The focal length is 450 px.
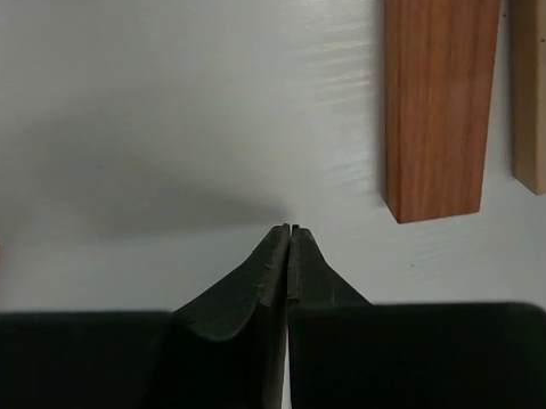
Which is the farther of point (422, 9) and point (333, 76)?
point (333, 76)

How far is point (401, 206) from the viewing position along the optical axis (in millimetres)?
146

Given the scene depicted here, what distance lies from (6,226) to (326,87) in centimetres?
11.6

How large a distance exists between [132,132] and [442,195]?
102 mm

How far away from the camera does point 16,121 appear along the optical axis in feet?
0.456

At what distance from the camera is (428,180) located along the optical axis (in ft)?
0.464

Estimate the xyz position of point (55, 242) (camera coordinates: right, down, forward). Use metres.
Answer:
(-0.075, 0.013, 0.160)

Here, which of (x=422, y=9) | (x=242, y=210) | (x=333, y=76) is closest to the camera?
(x=422, y=9)

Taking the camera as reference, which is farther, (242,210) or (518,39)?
(242,210)

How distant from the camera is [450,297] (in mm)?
185

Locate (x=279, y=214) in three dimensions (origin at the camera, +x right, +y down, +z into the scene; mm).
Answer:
(3, 4, 160)

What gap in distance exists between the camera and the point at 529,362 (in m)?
0.031

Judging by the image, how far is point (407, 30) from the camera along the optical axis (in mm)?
118

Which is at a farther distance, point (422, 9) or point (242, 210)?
point (242, 210)

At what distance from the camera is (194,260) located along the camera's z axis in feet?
0.549

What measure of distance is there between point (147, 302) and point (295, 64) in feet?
0.343

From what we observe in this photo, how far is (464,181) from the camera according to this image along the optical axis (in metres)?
0.143

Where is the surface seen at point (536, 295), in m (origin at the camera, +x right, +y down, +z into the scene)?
(0.115, 0.040, 0.187)

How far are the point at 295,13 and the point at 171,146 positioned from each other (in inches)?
2.24

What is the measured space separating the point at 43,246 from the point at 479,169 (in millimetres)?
150

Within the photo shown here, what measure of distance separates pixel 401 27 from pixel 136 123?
0.277 ft

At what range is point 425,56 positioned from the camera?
0.401 ft

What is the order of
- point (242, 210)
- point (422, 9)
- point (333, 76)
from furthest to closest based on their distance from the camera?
point (242, 210) > point (333, 76) > point (422, 9)
